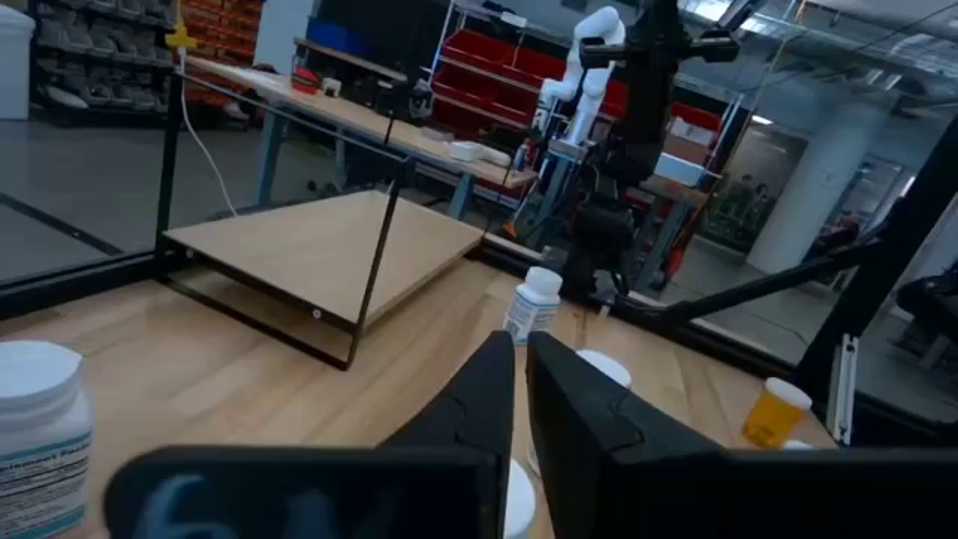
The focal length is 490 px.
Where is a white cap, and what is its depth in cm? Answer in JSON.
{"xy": [544, 279], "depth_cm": 55.0}
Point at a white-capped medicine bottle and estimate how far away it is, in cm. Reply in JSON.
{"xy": [533, 307], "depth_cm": 54.6}
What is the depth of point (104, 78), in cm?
349.1
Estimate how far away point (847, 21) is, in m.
3.929
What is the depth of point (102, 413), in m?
0.285
